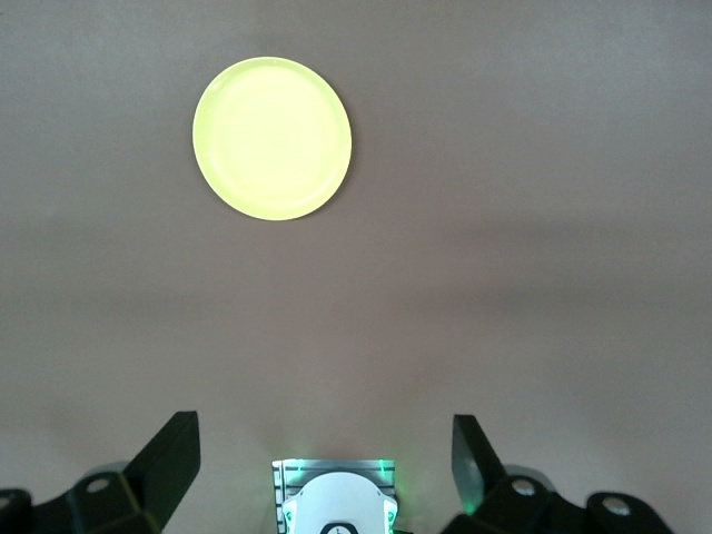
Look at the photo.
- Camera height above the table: 53.8 cm
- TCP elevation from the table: 40.2 cm
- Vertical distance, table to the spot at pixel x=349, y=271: 0.0 cm
